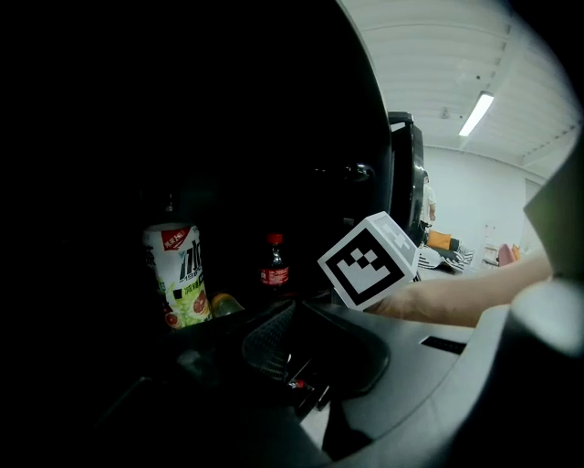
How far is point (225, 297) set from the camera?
27.7 cm

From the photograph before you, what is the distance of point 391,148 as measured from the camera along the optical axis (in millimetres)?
183

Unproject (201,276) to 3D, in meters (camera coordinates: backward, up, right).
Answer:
(-0.178, -0.063, -0.137)

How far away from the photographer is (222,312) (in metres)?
0.250

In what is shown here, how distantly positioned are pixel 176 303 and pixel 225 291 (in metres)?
0.198

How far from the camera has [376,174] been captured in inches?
7.72

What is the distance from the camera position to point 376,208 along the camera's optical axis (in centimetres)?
21.2

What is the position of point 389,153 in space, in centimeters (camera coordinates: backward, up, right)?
(-18.3, 13.5, 15.9)

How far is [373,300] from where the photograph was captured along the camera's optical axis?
0.098m

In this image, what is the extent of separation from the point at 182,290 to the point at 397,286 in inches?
9.20

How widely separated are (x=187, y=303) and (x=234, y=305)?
0.426 ft

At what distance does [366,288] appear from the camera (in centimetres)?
10.3

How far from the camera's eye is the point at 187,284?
150 millimetres

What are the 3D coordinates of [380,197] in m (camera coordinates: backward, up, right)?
(-0.206, 0.062, 0.146)

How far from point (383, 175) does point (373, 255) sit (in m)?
0.171

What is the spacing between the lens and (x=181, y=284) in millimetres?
142

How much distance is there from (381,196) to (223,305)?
376 millimetres
